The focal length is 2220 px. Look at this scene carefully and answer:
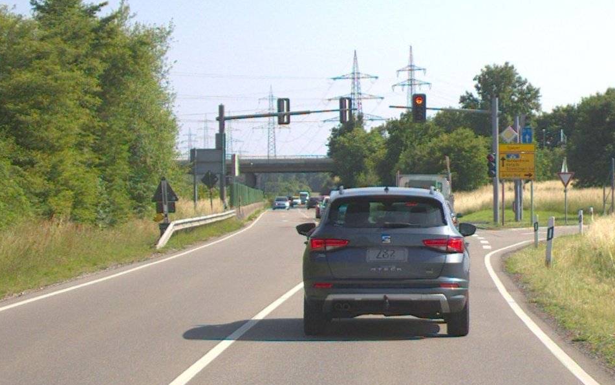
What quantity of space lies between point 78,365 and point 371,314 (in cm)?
490

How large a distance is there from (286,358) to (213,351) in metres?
1.02

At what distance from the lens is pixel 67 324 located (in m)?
25.3

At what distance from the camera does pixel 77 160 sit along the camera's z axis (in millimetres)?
61067

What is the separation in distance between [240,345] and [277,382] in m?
4.24

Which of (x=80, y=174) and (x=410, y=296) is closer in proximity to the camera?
(x=410, y=296)

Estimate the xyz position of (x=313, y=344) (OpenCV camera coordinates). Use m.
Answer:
(0.06, 1.52, 22.24)

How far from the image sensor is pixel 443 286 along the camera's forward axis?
22759 millimetres

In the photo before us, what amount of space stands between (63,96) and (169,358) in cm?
4115

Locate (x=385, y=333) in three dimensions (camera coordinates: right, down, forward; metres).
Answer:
(0.84, 1.52, 24.01)

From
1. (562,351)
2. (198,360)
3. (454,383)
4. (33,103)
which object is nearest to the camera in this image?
(454,383)

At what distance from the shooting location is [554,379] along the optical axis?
18.1 meters

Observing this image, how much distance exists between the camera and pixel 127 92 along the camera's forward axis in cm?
7362

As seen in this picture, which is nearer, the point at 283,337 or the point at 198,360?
the point at 198,360

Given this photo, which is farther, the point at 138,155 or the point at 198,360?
the point at 138,155

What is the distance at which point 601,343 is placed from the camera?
22.7 metres

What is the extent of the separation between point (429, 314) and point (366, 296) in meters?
0.97

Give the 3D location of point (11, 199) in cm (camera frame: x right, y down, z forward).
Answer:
(-595, 15, 4504)

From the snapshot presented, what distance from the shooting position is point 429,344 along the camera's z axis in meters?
22.3

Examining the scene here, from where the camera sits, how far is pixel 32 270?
124 ft

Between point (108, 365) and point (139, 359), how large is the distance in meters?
0.83

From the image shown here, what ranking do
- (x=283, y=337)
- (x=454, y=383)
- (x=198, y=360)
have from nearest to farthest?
1. (x=454, y=383)
2. (x=198, y=360)
3. (x=283, y=337)

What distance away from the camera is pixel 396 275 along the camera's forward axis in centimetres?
2274
